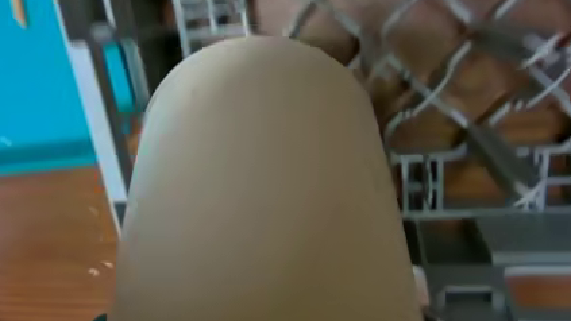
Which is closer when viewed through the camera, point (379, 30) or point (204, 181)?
point (204, 181)

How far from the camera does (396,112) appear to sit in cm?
24.6

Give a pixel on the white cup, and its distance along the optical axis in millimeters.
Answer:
[267, 236], 74 millimeters

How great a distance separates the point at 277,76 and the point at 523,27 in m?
0.18

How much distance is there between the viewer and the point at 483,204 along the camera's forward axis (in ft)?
0.83

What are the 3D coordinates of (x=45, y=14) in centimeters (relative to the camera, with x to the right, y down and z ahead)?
(-14.6, -8.9, 26.2)

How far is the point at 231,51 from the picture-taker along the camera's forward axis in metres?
0.10

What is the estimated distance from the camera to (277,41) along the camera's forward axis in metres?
0.11

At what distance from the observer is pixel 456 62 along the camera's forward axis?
0.23 m

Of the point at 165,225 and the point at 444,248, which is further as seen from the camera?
the point at 444,248

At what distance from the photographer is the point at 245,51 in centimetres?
10.2

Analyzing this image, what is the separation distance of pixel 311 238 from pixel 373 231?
0.01m

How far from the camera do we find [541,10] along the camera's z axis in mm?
218

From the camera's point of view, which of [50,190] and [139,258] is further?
[50,190]

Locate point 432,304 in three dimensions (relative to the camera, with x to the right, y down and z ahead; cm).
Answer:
(6.5, 6.4, 19.6)

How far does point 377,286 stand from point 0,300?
15.72 inches

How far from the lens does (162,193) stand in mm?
83
